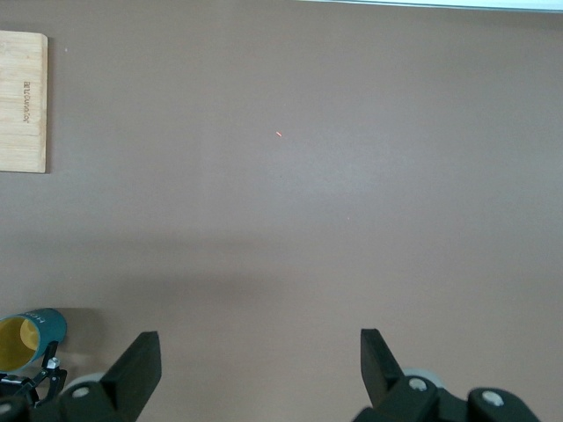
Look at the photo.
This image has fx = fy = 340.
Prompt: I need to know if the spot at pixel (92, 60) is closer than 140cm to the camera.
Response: Yep

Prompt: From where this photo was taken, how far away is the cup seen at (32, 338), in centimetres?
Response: 58.3cm

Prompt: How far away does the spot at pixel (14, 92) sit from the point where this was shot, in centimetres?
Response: 57.9cm

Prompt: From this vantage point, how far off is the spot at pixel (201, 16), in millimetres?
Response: 594mm

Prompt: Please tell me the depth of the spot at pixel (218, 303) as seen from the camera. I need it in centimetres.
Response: 61.8cm

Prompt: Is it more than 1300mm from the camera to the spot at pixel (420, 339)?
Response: Nope

